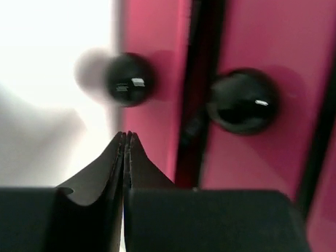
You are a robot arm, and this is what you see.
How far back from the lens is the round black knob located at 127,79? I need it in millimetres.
About 148 millimetres from the camera.
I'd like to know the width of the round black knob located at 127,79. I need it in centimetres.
The round black knob located at 127,79: about 2.6 centimetres.
